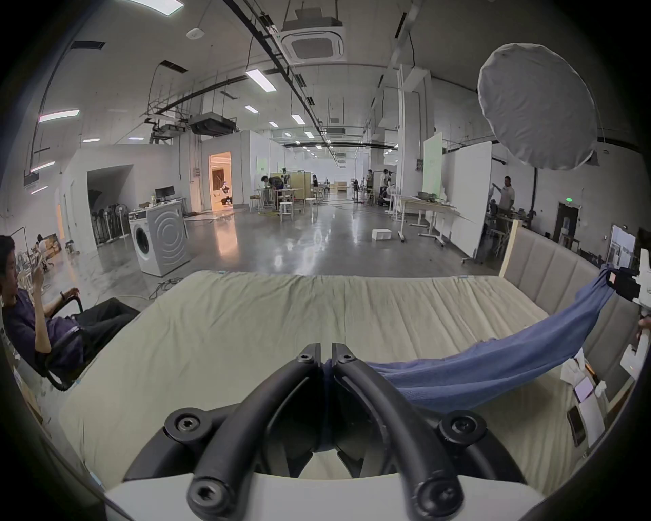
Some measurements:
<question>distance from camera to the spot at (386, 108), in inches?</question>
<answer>200.6</answer>
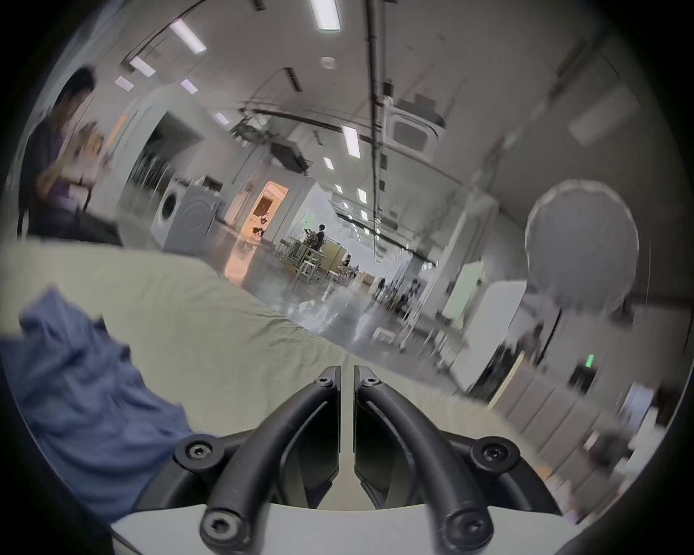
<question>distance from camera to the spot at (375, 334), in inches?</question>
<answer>124.9</answer>
